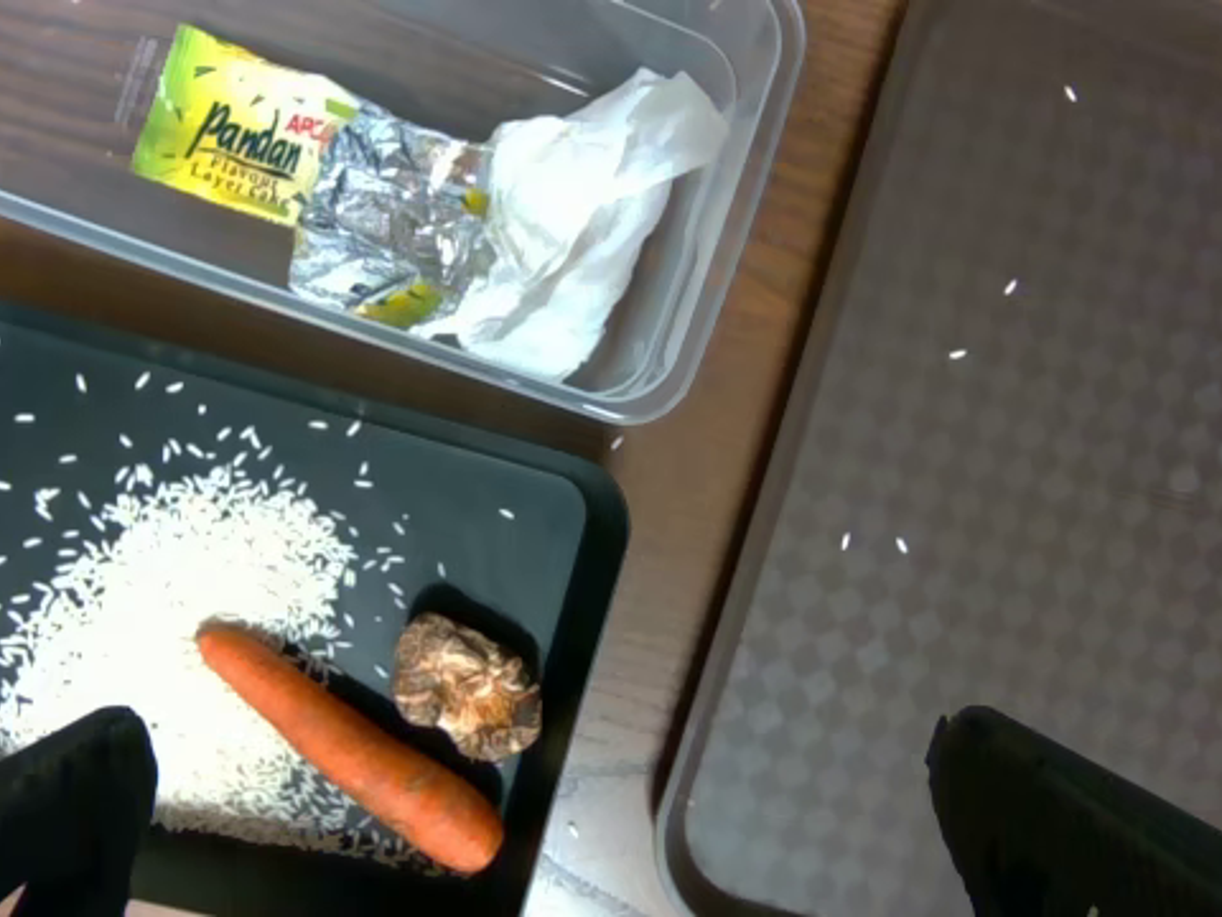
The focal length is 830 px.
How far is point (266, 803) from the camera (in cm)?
32.0
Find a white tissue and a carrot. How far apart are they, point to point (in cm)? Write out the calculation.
White tissue: at (584, 166), depth ~ 28.2 cm
Carrot: at (403, 788), depth ~ 30.1 cm
Gap across the image ~ 22.9 cm
Depth gap = 30.1 - 28.2 = 1.9 cm
Distance = sqrt(gap across the image**2 + depth gap**2) = sqrt(22.9**2 + 1.9**2) = 23.0 cm
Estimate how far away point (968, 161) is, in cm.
32.8
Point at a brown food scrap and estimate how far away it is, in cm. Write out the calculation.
Location: (467, 691)
Edges: (397, 647), (538, 734)
Span in pixels = sqrt((538 - 397)**2 + (734 - 647)**2) = 166 px
True span ~ 6.2 cm
Distance = focal length * true span / span in pixels = 830 * 6.2 / 166 = 31.0 cm
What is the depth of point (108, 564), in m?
0.313
